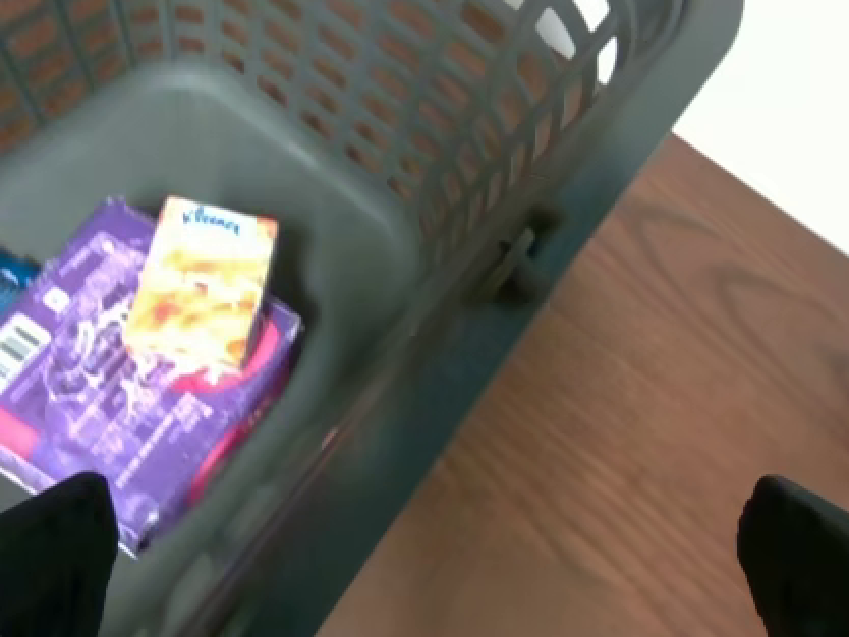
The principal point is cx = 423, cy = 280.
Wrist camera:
Q1. Locate the yellow tissue pack relative to the gripper fingertips. Express the answer as x, y, z in m on the camera axes x right, y down, z forward.
A1. (-0.098, -0.029, 0.204)

